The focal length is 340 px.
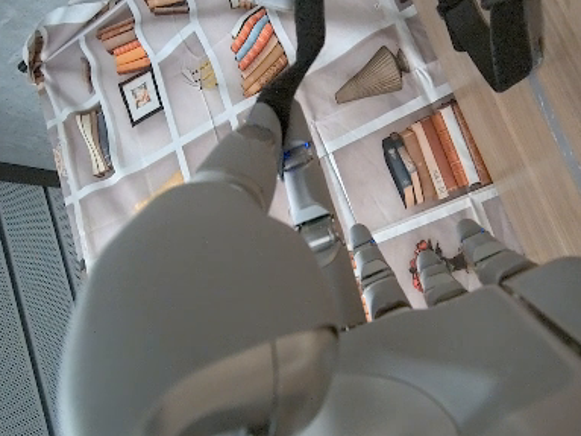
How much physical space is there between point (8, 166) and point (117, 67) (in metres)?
1.016

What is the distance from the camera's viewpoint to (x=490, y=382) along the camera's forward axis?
50 millimetres

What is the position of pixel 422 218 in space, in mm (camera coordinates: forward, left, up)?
(527, -218, 0)

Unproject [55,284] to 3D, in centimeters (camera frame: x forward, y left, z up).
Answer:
(147.8, 92.0, -24.8)

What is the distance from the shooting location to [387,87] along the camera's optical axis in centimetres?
57.0

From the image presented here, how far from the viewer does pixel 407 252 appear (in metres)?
0.532

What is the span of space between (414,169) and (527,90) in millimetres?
272

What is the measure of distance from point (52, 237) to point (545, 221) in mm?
1753

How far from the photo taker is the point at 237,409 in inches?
1.82

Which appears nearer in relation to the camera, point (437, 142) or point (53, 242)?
point (437, 142)

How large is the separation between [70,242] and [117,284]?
1.799 m

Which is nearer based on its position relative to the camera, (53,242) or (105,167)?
(105,167)

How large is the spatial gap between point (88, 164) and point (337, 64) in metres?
0.621

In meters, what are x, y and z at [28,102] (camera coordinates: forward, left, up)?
(1.273, 0.865, 0.353)

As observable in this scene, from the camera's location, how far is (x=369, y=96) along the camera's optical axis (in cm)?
58.4

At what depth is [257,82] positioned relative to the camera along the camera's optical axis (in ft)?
2.247

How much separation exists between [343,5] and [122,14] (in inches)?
21.30

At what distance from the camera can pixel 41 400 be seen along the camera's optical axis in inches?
50.23

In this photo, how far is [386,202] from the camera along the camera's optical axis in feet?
1.820

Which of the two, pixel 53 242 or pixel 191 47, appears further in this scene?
pixel 53 242

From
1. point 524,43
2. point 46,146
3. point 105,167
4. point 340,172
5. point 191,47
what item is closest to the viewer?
point 524,43

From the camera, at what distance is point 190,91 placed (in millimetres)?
754

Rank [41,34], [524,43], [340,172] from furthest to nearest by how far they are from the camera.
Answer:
1. [41,34]
2. [340,172]
3. [524,43]
